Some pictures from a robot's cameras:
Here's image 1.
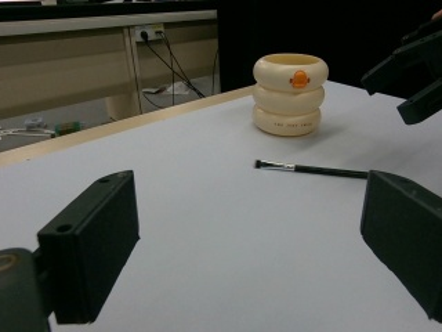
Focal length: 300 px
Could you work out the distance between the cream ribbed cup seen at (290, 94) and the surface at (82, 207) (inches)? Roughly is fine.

14

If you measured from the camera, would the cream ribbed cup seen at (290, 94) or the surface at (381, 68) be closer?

surface at (381, 68)

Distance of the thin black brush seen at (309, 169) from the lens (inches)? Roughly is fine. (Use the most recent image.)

14

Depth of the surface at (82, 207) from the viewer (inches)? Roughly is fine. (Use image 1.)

3

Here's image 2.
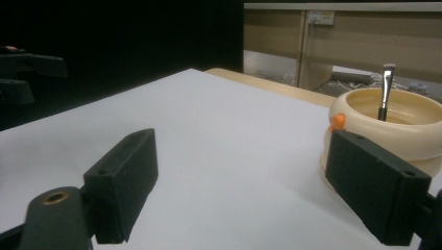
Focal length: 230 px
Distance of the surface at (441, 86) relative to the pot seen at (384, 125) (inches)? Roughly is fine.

90

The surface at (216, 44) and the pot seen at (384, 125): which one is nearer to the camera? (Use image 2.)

pot seen at (384, 125)

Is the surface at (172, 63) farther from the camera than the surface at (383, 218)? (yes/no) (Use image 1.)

Yes.

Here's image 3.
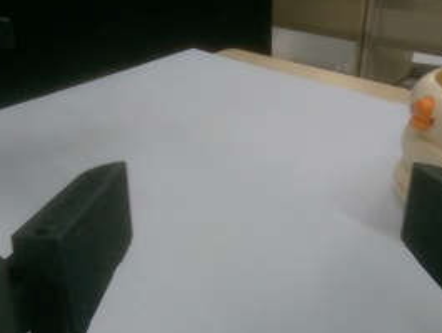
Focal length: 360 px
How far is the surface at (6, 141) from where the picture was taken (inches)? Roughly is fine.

17

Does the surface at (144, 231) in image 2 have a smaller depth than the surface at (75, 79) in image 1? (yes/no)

Yes.

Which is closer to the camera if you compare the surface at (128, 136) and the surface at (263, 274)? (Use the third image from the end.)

surface at (263, 274)

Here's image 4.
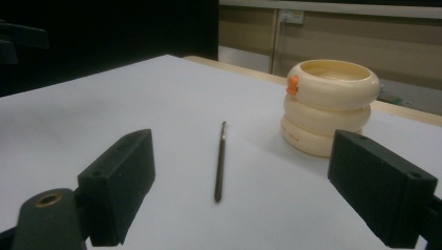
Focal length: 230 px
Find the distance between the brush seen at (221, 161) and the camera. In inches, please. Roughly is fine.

11

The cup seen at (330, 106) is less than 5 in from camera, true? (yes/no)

No.

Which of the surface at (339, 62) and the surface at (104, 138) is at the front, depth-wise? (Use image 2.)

surface at (104, 138)

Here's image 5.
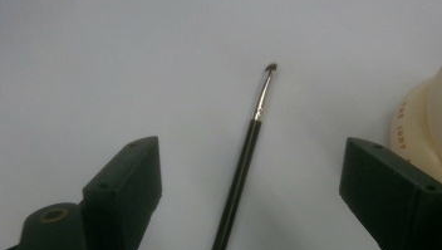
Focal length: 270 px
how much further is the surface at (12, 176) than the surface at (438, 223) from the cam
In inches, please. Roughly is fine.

4

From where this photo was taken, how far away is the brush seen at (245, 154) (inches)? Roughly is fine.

7

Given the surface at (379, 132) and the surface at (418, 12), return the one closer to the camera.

surface at (379, 132)

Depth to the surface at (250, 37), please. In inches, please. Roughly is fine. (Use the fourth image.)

79

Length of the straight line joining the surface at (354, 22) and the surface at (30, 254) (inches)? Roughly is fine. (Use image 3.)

79

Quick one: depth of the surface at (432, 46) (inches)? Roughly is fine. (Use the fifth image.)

8

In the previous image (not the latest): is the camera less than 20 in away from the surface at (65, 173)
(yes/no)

Yes.

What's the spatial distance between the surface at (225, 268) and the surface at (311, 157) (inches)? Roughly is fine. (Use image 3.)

6

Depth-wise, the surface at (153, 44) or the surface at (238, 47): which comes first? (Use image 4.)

surface at (153, 44)

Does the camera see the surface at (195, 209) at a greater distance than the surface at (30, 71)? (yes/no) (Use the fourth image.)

No.

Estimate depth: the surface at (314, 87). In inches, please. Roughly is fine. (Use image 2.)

81

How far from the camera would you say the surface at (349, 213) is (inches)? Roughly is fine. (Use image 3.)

11

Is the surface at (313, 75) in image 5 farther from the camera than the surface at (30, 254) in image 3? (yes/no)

Yes.

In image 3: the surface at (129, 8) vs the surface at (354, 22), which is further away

surface at (354, 22)

